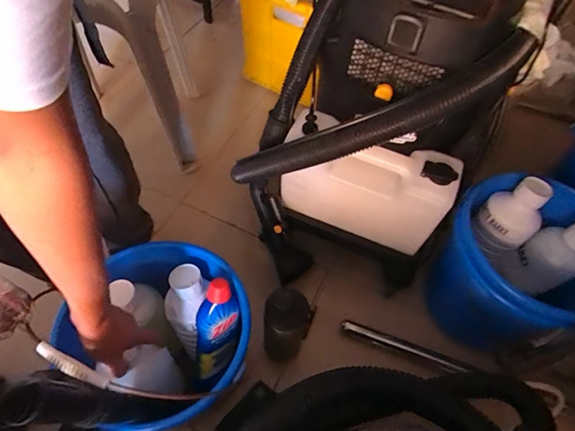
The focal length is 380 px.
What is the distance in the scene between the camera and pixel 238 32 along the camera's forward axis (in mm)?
1962

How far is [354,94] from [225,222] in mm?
449

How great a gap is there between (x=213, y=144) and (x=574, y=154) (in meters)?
0.831

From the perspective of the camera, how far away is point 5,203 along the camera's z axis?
29.9 cm

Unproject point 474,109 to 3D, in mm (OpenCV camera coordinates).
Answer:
(297, -168, 599)

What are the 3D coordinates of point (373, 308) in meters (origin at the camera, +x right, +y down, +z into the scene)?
(0.188, 0.203, 0.825)

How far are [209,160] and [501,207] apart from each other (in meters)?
0.710

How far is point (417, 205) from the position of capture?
0.590m

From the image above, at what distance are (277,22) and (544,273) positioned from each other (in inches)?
33.10

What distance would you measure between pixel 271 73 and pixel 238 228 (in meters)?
0.499

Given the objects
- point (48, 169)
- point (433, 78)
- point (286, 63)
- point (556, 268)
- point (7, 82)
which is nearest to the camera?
point (7, 82)

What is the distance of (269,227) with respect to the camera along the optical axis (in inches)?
29.65

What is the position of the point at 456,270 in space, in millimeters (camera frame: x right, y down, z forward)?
(290, 94, 647)

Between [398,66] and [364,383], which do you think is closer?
[364,383]

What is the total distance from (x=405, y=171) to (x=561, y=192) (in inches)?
12.57

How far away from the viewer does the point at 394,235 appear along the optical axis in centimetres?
68.1

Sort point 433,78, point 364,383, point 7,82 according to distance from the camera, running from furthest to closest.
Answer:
point 433,78, point 364,383, point 7,82

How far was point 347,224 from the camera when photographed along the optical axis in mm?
712

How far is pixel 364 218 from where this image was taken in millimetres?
678

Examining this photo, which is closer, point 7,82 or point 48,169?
point 7,82

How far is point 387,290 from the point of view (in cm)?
78.1

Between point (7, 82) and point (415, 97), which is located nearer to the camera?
point (7, 82)

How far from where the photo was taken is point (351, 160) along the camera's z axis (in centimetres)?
61.8
